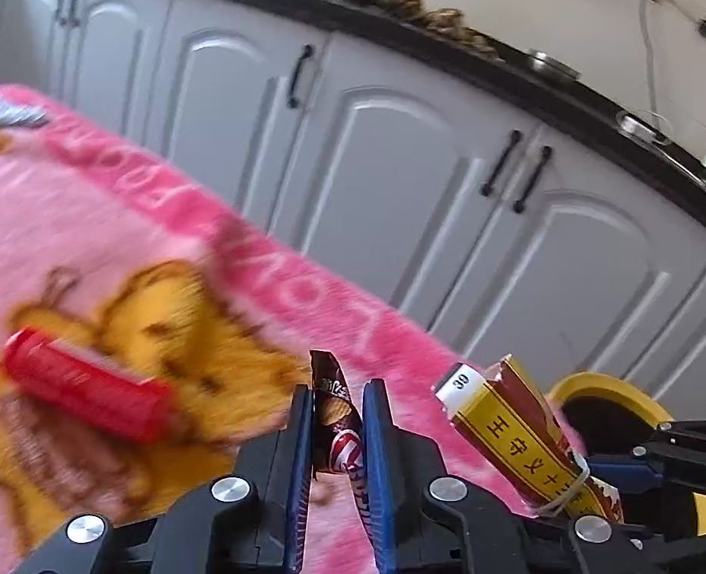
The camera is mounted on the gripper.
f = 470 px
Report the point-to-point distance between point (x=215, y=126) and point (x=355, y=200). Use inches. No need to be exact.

14 inches

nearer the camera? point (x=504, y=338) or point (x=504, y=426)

point (x=504, y=426)

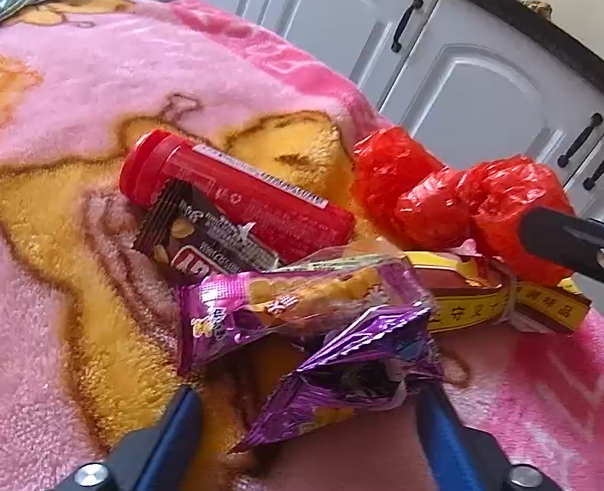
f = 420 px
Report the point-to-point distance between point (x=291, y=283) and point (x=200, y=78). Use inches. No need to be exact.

8 inches

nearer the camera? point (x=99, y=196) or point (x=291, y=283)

point (x=291, y=283)

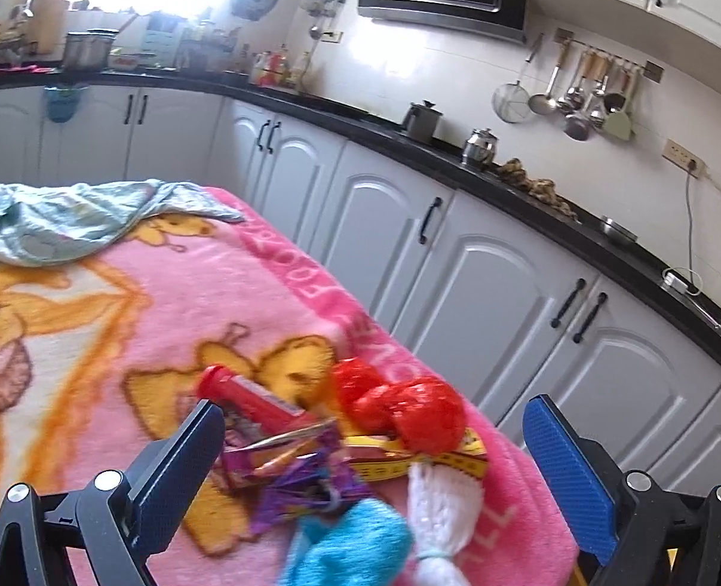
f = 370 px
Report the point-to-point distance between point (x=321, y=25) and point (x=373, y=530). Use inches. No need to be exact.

91 inches

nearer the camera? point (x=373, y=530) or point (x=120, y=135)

point (x=373, y=530)

